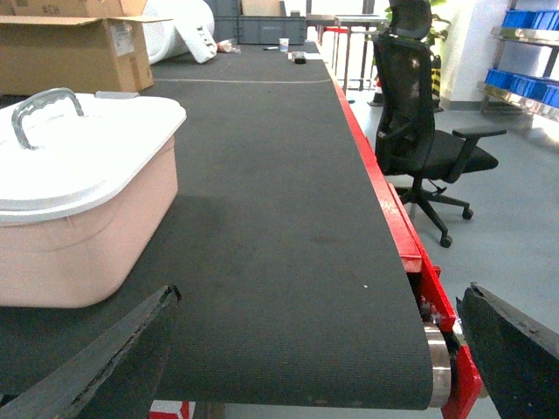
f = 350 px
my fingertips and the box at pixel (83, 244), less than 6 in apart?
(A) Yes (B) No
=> B
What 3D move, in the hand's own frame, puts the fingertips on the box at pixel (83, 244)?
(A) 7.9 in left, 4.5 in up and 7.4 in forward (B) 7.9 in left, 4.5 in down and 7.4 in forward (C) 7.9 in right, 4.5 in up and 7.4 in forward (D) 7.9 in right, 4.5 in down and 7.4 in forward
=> B
